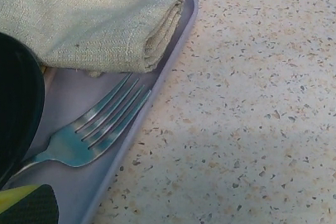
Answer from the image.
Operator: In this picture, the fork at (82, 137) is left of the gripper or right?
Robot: left
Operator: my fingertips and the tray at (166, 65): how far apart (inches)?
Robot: 4.8
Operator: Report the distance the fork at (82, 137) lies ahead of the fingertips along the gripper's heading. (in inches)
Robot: 2.7
